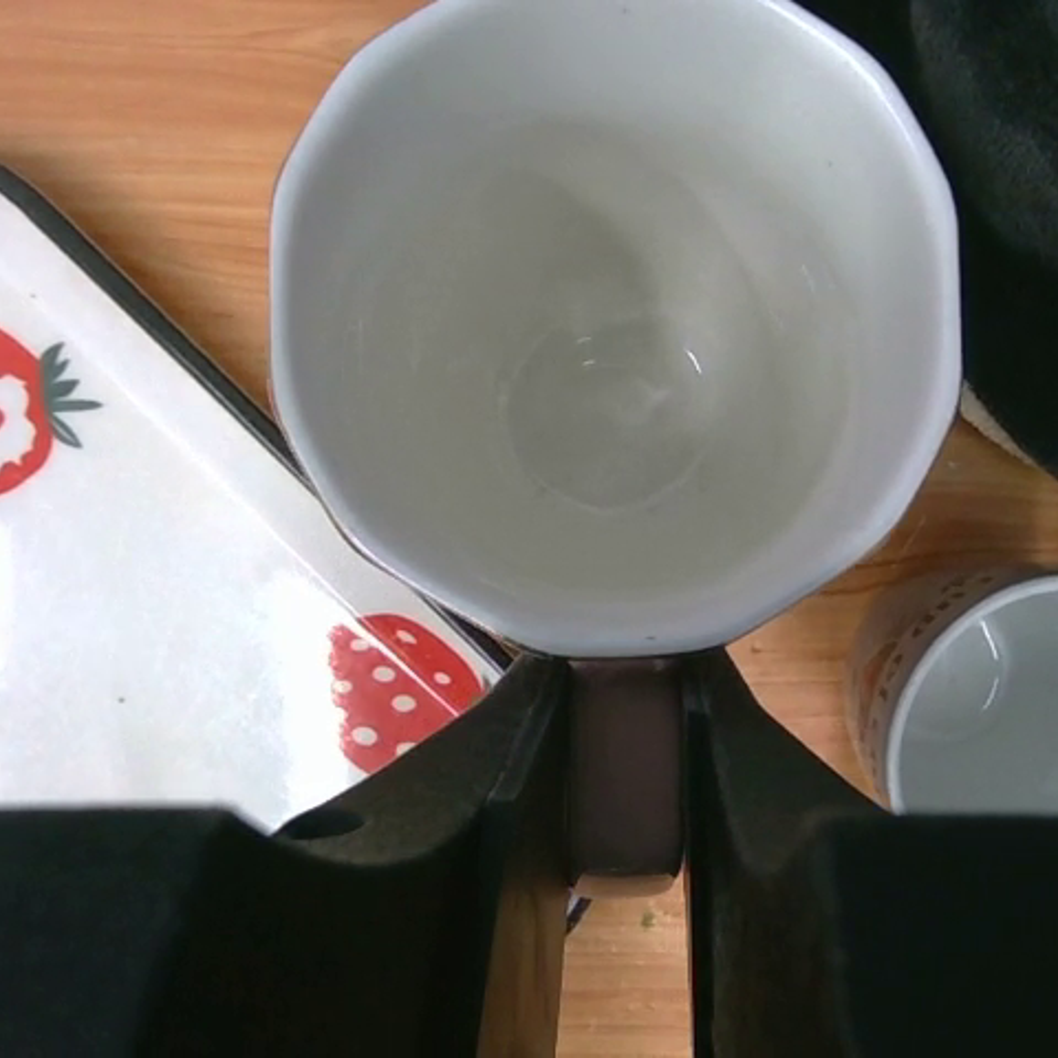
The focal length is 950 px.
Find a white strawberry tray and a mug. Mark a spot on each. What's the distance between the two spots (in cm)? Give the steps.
White strawberry tray: pixel (71, 618), depth ~ 24.8 cm
Mug: pixel (618, 221), depth ~ 13.4 cm
Difference across the image ~ 16.5 cm
Depth difference = 24.8 - 13.4 = 11.4 cm
Total distance = sqrt(difference across the image**2 + depth difference**2) = sqrt(16.5**2 + 11.4**2) = 20.1 cm
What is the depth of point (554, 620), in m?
0.106
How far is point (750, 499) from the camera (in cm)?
13.2
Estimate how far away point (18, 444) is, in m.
0.245
